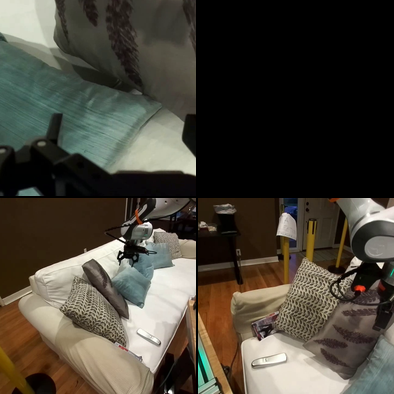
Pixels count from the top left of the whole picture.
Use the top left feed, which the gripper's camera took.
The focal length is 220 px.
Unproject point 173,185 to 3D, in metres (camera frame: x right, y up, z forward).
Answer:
(0.030, -0.035, 0.092)

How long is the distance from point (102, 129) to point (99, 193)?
0.266m

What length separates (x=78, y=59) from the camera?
20.25 inches

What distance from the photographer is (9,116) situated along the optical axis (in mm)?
361

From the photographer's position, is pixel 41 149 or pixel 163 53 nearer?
pixel 41 149

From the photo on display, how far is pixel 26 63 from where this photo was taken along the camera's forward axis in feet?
1.306

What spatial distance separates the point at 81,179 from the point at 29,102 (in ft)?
0.978

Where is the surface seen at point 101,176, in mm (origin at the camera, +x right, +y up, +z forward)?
(1, -30, 85)

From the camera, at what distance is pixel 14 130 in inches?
13.94

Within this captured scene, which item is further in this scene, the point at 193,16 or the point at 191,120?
the point at 193,16

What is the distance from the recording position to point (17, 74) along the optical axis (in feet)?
1.256

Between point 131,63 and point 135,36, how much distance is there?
4.8 cm

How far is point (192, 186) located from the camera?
91 mm

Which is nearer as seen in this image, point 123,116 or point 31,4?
point 123,116

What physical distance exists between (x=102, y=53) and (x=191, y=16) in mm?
159

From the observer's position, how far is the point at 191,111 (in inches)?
11.92

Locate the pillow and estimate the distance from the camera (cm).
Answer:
[29,96], 36.4 cm

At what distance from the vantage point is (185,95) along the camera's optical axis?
0.984 ft
